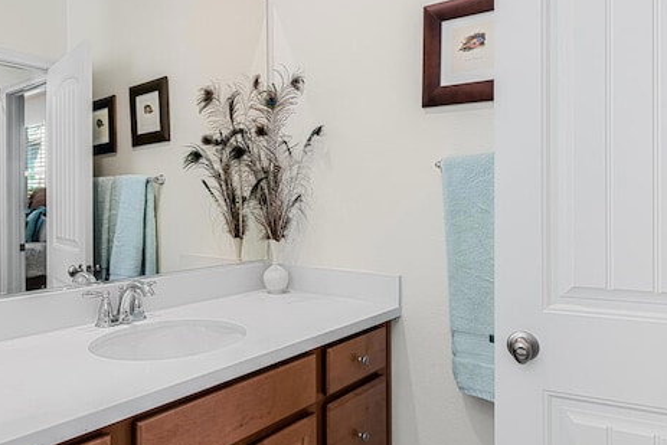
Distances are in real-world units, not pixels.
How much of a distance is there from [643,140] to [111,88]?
136 cm

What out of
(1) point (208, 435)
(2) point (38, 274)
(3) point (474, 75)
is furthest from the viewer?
(3) point (474, 75)

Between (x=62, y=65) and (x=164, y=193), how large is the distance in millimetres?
492

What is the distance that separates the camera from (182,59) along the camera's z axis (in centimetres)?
173

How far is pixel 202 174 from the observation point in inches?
71.6

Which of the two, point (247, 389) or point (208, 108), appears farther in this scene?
point (208, 108)

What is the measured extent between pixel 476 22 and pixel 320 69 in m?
0.56

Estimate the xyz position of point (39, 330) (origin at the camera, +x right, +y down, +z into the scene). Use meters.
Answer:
(-0.75, 0.28, 1.29)

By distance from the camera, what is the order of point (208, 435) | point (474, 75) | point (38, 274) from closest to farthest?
point (208, 435) < point (38, 274) < point (474, 75)

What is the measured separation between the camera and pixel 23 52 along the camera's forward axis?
128cm

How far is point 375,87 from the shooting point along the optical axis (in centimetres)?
176

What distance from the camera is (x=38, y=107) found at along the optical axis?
1318mm

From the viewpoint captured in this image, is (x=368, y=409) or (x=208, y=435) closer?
(x=208, y=435)

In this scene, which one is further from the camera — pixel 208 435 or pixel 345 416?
pixel 345 416

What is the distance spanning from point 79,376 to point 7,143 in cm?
67

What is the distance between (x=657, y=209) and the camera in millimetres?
1084

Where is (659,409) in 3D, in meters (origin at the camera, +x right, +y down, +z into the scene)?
(0.64, 0.37, 1.09)

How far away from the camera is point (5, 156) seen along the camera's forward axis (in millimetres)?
1266

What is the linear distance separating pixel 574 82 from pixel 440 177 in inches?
21.6

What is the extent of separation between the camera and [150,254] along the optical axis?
1621mm

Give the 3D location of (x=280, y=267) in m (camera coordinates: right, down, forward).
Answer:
(-0.20, 0.17, 1.93)

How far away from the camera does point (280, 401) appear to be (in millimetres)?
1247

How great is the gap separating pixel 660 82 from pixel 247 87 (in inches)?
52.2
